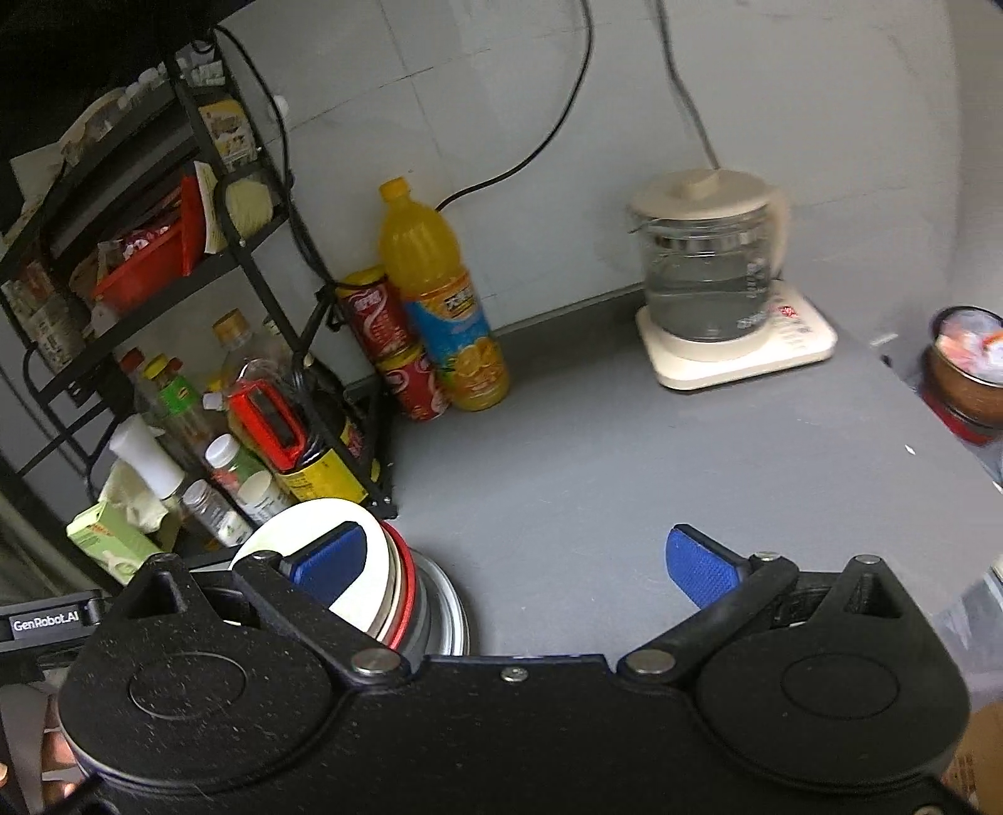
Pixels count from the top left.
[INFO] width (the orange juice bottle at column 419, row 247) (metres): 0.075
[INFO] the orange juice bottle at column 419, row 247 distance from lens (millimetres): 437
